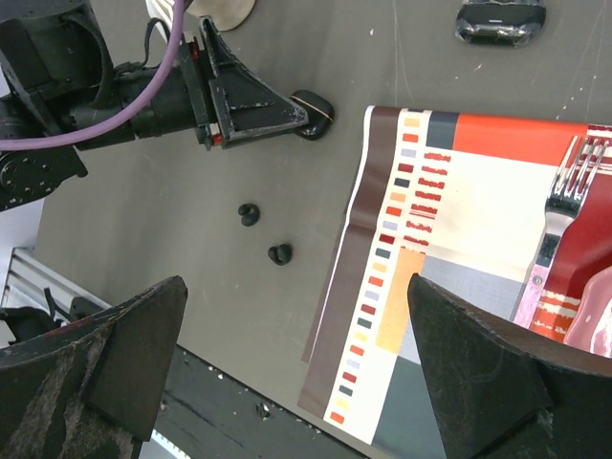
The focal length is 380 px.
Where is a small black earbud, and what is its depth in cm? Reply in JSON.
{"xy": [279, 253], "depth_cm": 39.9}
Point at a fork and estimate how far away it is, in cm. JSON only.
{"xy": [572, 181], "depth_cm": 28.7}
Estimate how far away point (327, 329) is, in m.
0.38
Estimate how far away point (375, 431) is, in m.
0.35
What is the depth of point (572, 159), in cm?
28.4
